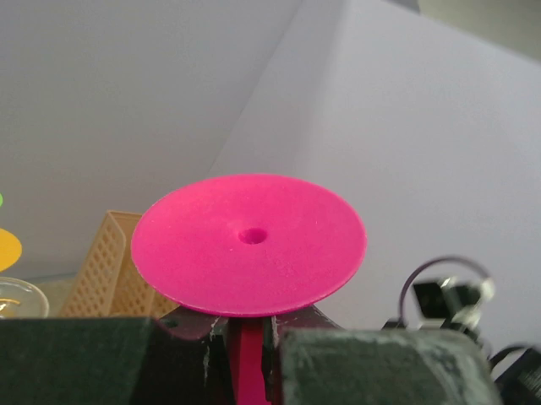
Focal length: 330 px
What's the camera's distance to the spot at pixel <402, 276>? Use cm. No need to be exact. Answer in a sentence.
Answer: Along the camera's viewing axis, the spot at pixel <402, 276> is 73 centimetres out.
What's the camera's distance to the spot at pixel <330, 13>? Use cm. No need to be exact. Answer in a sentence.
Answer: Along the camera's viewing axis, the spot at pixel <330, 13> is 81 centimetres out.
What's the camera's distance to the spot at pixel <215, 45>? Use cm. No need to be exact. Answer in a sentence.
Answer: Along the camera's viewing axis, the spot at pixel <215, 45> is 74 centimetres out.
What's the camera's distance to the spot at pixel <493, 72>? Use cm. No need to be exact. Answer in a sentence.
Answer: Along the camera's viewing axis, the spot at pixel <493, 72> is 66 centimetres out.
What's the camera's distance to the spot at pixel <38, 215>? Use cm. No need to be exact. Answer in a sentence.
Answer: Along the camera's viewing axis, the spot at pixel <38, 215> is 66 centimetres out.
